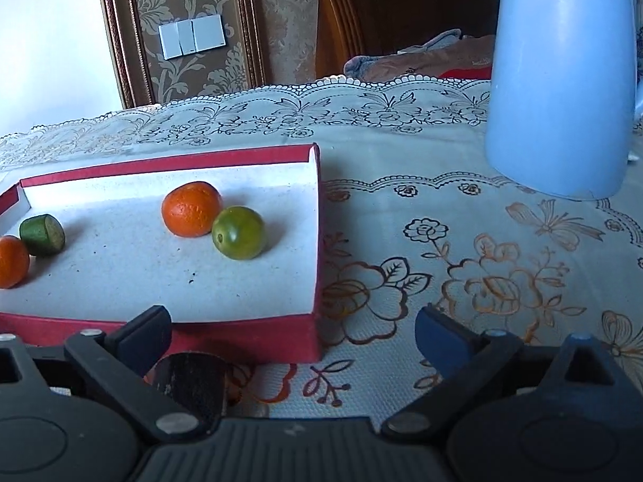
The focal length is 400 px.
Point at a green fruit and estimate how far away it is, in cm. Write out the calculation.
Position in the image: (238, 233)
Endpoints: (236, 206), (240, 259)
Span in the image = √((240 − 236)² + (259 − 206)²) = 53 px
Actual span ≈ 3.4 cm
Depth = focal length × actual span / span in the image = 400 × 3.4 / 53 = 25.7 cm
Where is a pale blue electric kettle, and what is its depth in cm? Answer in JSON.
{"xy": [568, 97], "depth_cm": 25.0}
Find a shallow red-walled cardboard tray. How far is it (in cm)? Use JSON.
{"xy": [250, 326], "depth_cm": 16.4}
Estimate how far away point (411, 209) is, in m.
0.286
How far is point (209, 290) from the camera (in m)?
0.232
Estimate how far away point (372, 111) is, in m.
0.503
